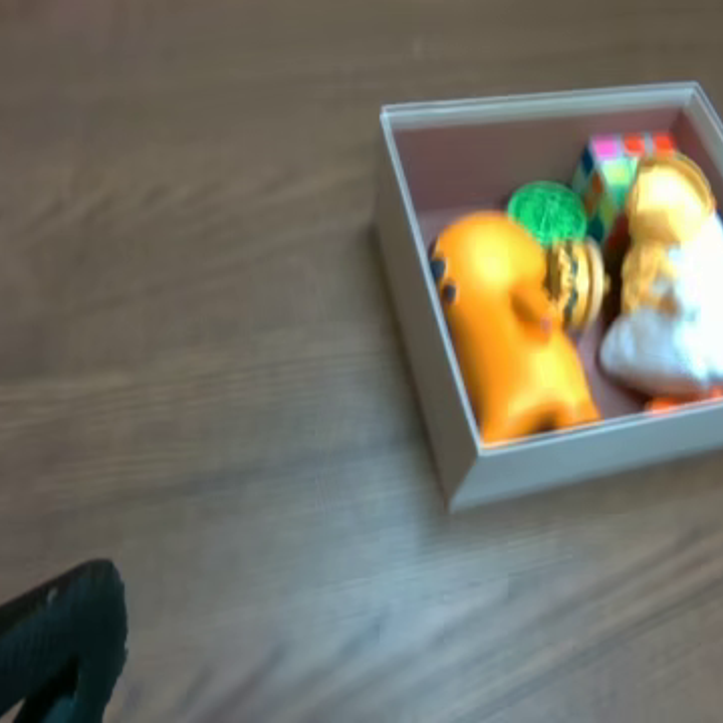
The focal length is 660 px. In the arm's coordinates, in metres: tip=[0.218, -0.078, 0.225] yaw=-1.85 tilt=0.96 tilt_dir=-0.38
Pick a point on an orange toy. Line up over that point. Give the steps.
Orange toy: at (517, 354)
Where the gripper would land: (369, 675)
Error right in the image ≈ 0.059 m
Error up in the image ≈ 0.138 m
Image right, in the arm's axes = (cos(yaw), sin(yaw)) = (cos(-1.85), sin(-1.85)) = (-0.276, -0.961)
Image up, in the arm's axes = (-sin(yaw), cos(yaw)) = (0.961, -0.276)
Move = error right × image right + error up × image up = 0.059 × (-0.276, -0.961) + 0.138 × (0.961, -0.276) = (0.116, -0.095) m
Goal = tip + move = (0.218, -0.078) + (0.116, -0.095) = (0.334, -0.173) m
Distance to move = √(0.116² + (-0.095)²) = 0.150 m
Lined up before the move (within 0.02 m)? 0.150 ≥ 0.02, so no
